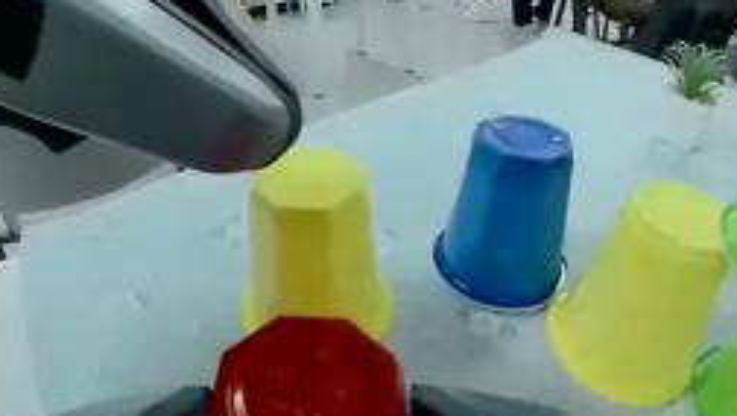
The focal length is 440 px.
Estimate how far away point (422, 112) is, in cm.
40.7
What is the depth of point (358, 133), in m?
0.38
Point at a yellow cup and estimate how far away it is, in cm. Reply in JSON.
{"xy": [633, 320], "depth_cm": 14.4}
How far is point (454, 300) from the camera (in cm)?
21.3
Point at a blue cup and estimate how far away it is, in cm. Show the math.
Pixel: (501, 244)
Endpoints: (454, 206), (564, 220)
Apparent span = √((564 − 454)² + (220 − 206)²) = 111 px
Real span ≈ 5.2 cm
Depth = focal length × real span ÷ apparent span = 440 × 5.2 ÷ 111 = 20.6 cm
